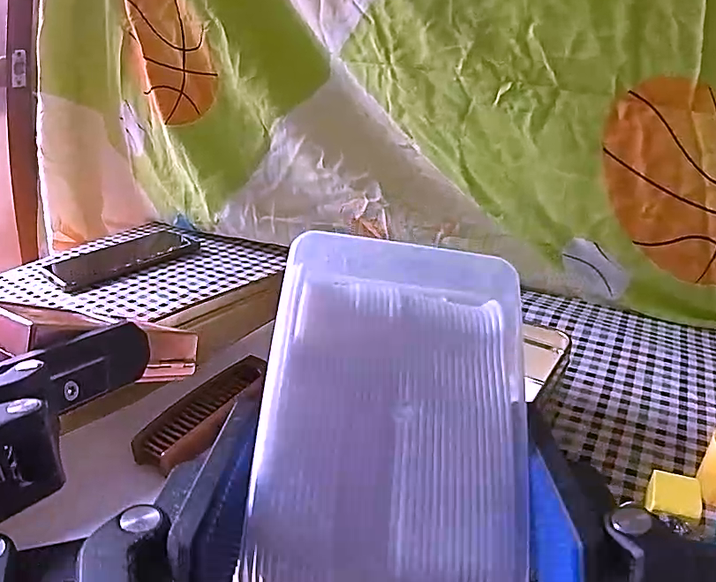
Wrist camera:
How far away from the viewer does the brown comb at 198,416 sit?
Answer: 10.2 inches
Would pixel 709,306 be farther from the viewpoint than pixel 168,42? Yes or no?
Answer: No
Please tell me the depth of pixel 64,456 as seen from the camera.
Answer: 9.2 inches
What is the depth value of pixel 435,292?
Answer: 4.4 inches
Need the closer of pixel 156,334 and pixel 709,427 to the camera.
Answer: Pixel 156,334
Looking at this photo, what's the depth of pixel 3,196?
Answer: 26.4 inches
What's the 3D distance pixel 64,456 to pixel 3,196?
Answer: 24.3 inches
